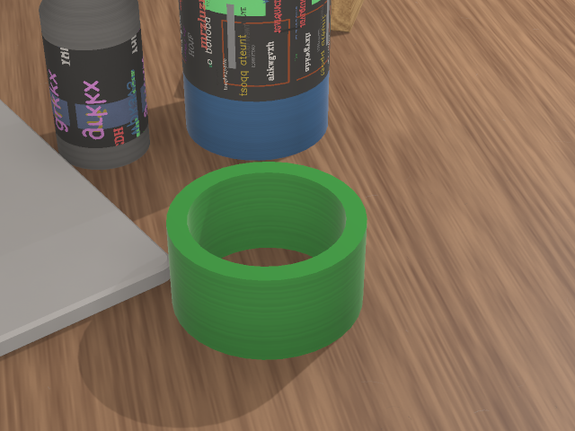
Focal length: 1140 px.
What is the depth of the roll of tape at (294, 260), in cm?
53.8
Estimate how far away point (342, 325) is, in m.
0.54
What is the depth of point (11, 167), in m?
0.64
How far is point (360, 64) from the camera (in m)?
0.77
